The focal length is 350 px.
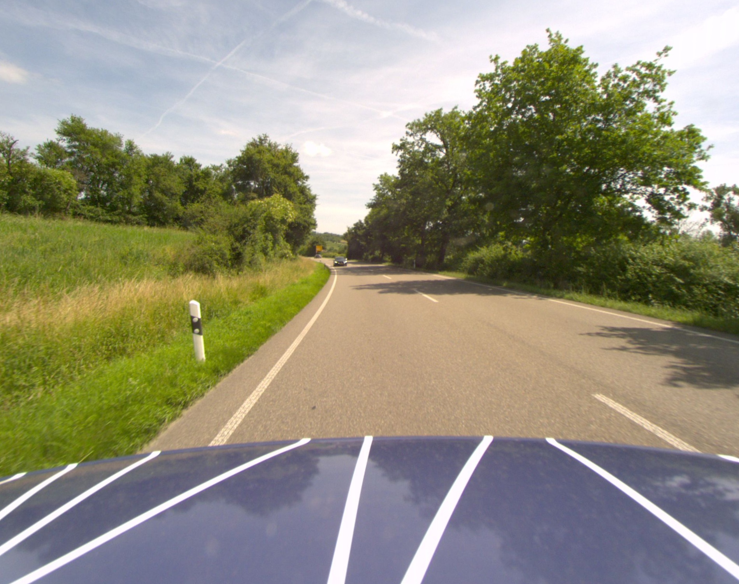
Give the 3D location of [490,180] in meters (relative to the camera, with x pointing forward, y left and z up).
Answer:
(16.97, -5.95, 5.49)

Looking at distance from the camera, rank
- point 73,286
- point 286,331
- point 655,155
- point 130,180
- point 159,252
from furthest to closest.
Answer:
point 130,180 → point 159,252 → point 655,155 → point 73,286 → point 286,331

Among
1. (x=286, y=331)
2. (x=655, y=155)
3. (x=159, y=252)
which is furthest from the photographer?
(x=159, y=252)

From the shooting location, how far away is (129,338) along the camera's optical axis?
622 cm

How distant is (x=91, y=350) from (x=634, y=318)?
1136 centimetres

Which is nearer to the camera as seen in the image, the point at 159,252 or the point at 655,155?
the point at 655,155

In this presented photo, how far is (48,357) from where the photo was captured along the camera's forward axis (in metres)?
4.66

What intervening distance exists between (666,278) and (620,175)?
7.54 meters

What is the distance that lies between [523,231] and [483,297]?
5.71 meters

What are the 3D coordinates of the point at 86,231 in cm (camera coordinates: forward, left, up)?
(1523, 1232, 268)

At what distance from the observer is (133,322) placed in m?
7.18

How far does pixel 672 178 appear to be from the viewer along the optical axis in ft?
49.2

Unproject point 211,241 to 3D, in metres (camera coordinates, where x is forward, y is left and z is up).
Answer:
(17.40, 7.83, 2.52)

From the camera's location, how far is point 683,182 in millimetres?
13952

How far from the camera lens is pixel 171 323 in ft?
25.5

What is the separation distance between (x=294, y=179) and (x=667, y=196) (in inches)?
1411

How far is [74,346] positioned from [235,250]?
44.3 ft

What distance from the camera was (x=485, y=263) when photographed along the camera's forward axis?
2402 centimetres

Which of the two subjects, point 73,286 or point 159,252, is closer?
point 73,286

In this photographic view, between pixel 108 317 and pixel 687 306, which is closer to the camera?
pixel 108 317

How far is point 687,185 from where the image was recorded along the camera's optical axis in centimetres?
1441

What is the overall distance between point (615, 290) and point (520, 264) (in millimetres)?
8142

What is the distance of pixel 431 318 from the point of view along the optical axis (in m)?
9.22
